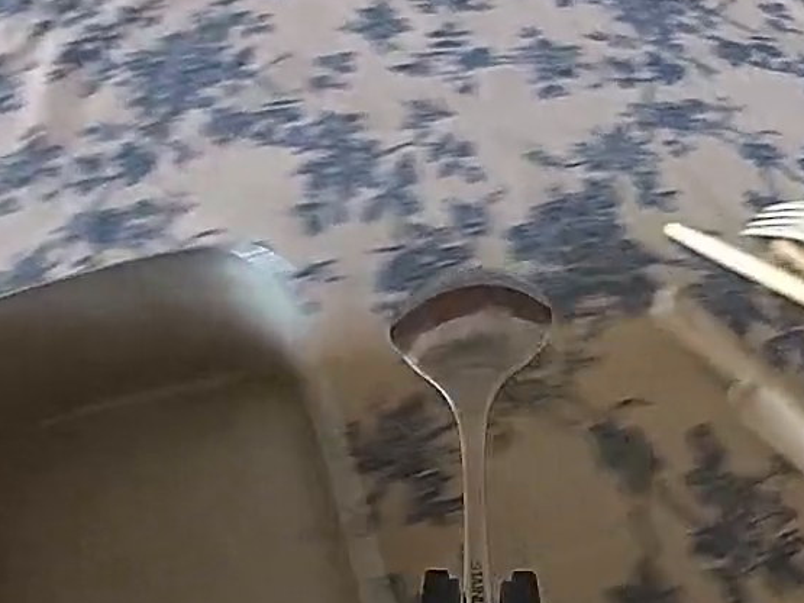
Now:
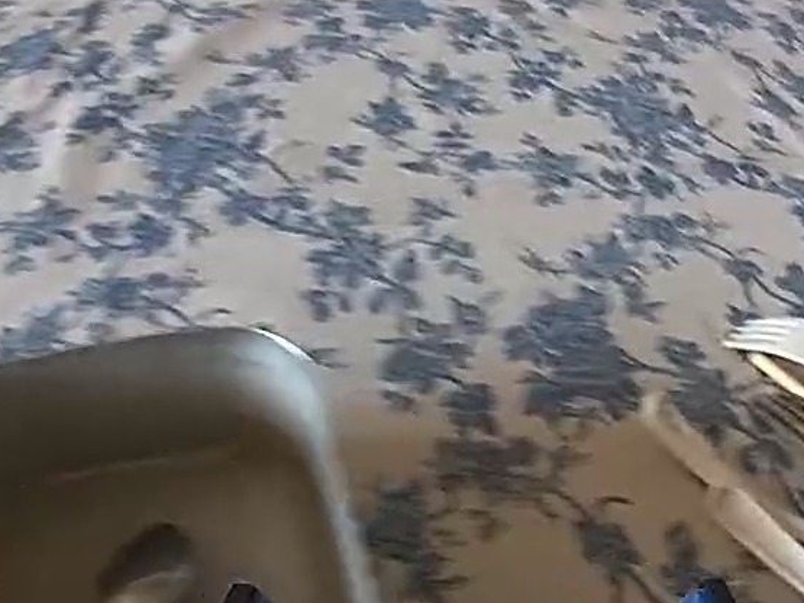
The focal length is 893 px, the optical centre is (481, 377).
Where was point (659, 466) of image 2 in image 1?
[679, 364]
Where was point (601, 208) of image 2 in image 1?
[608, 97]
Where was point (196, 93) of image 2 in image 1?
[180, 17]
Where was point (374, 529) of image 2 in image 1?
[373, 451]
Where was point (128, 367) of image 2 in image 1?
[104, 299]
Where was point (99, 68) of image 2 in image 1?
[81, 3]
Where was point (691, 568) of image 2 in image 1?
[718, 474]
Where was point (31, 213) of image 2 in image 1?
[14, 155]
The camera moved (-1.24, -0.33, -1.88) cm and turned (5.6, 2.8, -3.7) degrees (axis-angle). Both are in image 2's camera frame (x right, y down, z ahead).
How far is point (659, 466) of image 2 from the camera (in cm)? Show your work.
Match in image 1: (679, 364)
Lens distortion: small
Without the rotation = (679, 364) rotated by (-5.6, -2.8, 3.7) degrees = (632, 462)
Disparity in x = 632 - 659 = -27 px
Pixels from centre = 632 - 481 = 151 px
Depth = (focal length × move right - pixels from centre × move ahead) / disparity = (893 × (-1.24) - 151 × (-1.88)) / (-27) = (-1107.32 - (-283.88)) / (-27) = -823.44 / (-27) = 30.5 cm
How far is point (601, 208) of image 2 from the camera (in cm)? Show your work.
Match in image 1: (608, 97)
Lens distortion: too large to triangulate
Depth ≈ 39.8 cm
